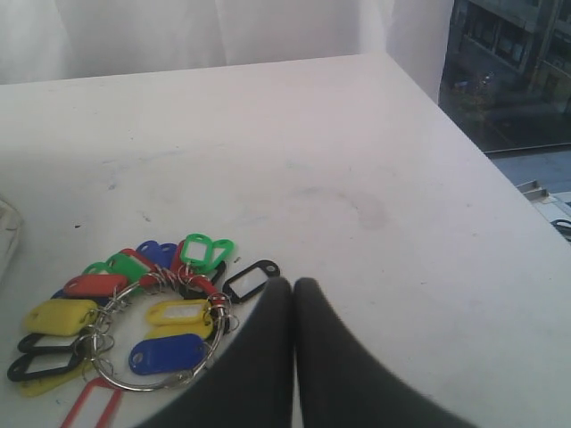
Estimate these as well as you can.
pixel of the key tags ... column 181, row 313
